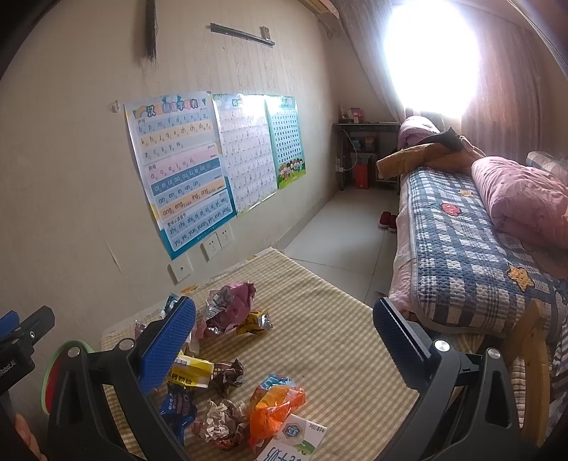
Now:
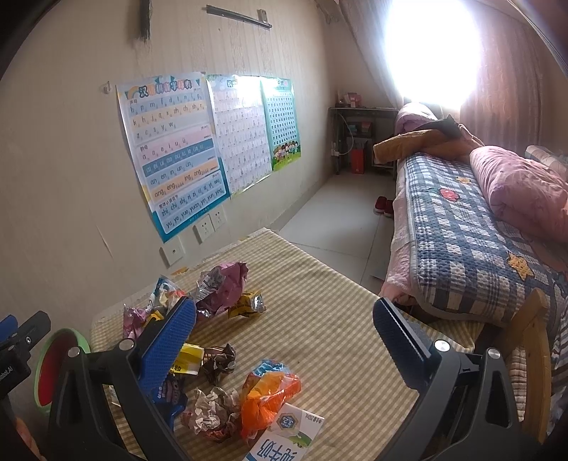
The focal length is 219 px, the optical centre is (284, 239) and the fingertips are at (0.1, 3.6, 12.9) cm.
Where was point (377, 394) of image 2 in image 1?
[378, 405]
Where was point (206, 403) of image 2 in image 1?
[217, 413]
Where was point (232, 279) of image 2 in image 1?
[240, 298]
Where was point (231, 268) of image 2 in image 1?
[239, 288]
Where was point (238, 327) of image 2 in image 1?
[245, 344]
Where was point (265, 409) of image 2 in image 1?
[272, 419]
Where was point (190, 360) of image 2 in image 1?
[199, 374]
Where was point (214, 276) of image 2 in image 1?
[223, 295]
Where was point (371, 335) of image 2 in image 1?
[373, 350]
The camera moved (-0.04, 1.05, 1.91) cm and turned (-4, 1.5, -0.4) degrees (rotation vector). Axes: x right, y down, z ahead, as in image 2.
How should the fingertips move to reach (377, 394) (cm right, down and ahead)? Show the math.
Same point in image 1: (378, 405)
Lens distortion: too large to triangulate
Estimated depth ≈ 21.2 cm
Right of the camera ≈ 12.1 cm
Down from the camera ≈ 20.1 cm
From the fingertips = (right, down, depth) − fingertips = (12.1, 20.1, 21.2) − (0.1, 3.6, 12.9) = (12.0, 16.5, 8.3) cm
Is that point where the fingertips would close? no
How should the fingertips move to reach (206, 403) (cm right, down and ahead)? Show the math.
Same point in image 1: (217, 413)
Lens distortion: too large to triangulate
Estimated depth ≈ 20.2 cm
Right of the camera ≈ -9.6 cm
Down from the camera ≈ 20.3 cm
From the fingertips = (right, down, depth) − fingertips = (-9.6, 20.3, 20.2) − (0.1, 3.6, 12.9) = (-9.7, 16.7, 7.3) cm
Is that point where the fingertips would close? no
